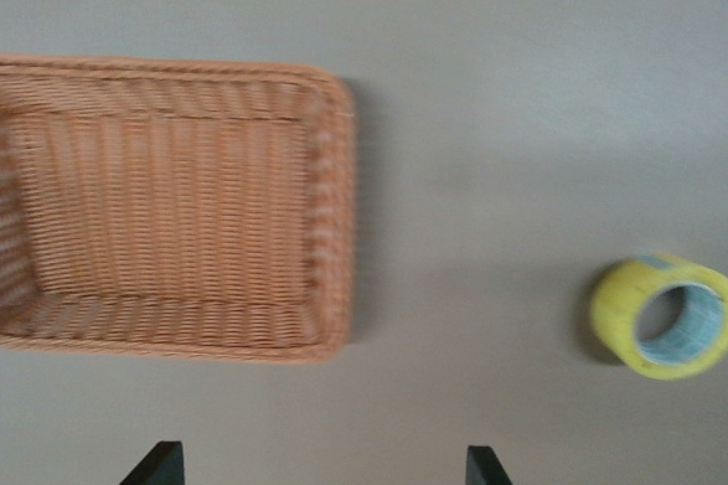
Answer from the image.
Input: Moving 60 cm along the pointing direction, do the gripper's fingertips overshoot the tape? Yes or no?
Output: yes
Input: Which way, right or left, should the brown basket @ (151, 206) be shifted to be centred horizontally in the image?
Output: right
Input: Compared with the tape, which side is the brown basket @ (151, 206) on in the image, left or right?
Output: left
